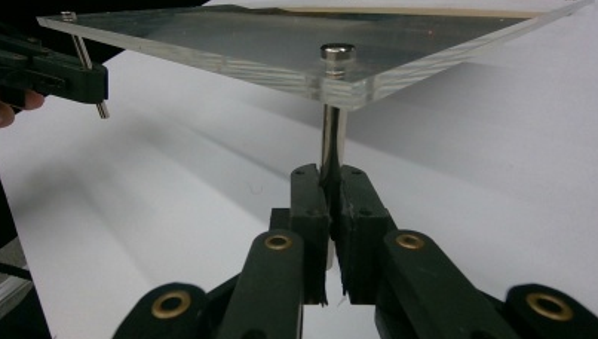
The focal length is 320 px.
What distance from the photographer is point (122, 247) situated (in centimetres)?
21.9

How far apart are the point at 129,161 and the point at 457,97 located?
0.914ft

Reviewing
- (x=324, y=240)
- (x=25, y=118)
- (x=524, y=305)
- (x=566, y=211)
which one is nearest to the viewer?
(x=524, y=305)

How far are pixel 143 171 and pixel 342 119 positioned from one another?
0.793ft

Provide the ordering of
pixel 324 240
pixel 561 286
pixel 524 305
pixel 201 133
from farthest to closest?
pixel 201 133
pixel 561 286
pixel 324 240
pixel 524 305

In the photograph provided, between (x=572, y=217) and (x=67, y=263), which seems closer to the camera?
(x=572, y=217)

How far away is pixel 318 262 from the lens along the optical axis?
0.244ft

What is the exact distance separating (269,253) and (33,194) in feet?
1.11

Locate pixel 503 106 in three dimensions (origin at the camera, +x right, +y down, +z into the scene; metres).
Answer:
(0.137, -0.042, 0.215)

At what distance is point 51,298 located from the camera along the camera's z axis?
206 millimetres

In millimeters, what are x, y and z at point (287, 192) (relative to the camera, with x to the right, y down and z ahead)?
(-8, 15, 213)

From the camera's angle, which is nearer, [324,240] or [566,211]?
[324,240]

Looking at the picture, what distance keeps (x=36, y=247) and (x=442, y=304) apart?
29.8 cm

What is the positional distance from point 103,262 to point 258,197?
0.11m

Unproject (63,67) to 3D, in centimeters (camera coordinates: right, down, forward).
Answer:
(-15.5, -6.7, 21.0)

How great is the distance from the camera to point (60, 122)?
39.4cm

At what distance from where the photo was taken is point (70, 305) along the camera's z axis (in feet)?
0.65

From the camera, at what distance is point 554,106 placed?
0.666 feet

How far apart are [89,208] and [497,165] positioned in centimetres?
29.5

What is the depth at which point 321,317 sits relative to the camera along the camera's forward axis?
0.499 ft

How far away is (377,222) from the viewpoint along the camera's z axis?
7.2 cm

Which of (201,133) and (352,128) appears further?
(201,133)

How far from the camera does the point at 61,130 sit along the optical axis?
14.92 inches
